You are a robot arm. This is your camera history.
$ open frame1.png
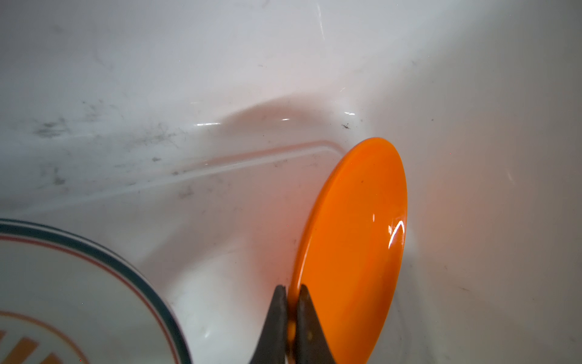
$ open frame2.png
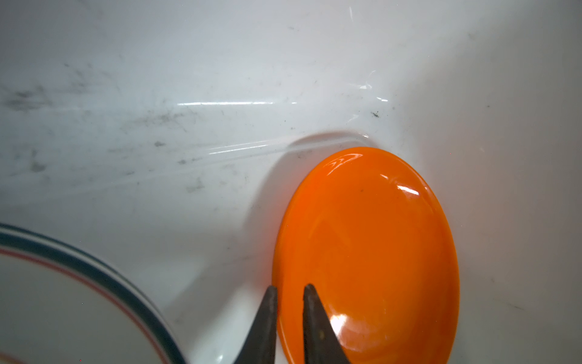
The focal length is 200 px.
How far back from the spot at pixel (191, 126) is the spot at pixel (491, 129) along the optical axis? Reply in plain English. Roughly 25 mm.
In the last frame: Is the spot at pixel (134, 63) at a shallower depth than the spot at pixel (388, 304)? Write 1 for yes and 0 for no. 1
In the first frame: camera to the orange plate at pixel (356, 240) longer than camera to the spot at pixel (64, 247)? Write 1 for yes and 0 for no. 1
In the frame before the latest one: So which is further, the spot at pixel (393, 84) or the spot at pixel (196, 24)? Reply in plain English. The spot at pixel (393, 84), by depth.
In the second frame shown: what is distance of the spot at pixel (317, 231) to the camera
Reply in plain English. Somewhere near 123 mm.
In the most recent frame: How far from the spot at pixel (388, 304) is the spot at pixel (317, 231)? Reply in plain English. 69 mm or so.
